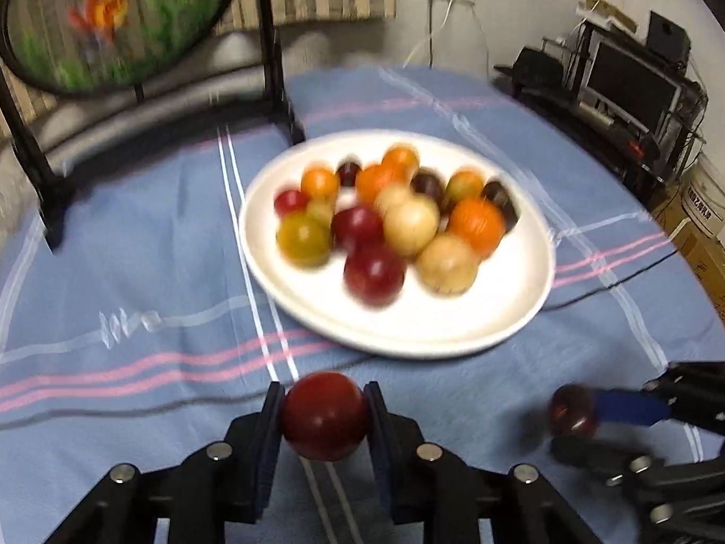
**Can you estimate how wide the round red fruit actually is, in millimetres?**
roughly 31 mm

